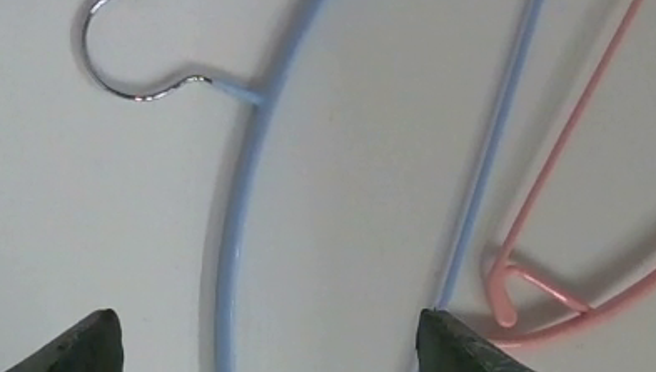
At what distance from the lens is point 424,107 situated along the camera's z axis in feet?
1.131

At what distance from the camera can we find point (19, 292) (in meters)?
0.279

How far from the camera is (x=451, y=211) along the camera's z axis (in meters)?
0.345

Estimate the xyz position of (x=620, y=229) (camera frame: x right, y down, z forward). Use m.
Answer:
(0.148, 0.023, 0.375)

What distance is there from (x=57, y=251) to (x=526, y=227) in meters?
0.219

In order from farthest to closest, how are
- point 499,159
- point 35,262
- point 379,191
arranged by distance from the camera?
point 499,159, point 379,191, point 35,262

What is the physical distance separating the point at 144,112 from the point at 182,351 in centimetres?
10.3

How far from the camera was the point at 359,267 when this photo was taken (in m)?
0.328

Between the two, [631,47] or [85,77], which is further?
[631,47]

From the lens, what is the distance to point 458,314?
1.120 ft

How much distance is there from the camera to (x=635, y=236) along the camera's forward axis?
37.7 centimetres

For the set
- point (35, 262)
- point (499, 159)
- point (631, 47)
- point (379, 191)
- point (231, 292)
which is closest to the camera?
point (35, 262)

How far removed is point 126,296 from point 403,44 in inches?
6.73

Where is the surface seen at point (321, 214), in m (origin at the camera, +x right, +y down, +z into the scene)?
(-0.004, 0.013, 0.324)

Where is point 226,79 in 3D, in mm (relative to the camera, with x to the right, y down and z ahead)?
(-45, -46, 315)

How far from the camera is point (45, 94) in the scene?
0.951 feet

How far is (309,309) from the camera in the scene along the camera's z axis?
31.8 centimetres

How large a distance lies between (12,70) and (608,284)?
0.298 metres

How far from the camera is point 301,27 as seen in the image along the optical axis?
1.061 feet

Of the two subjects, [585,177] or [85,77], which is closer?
[85,77]

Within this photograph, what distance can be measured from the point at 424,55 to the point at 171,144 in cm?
12.7

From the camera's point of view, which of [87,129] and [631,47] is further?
[631,47]
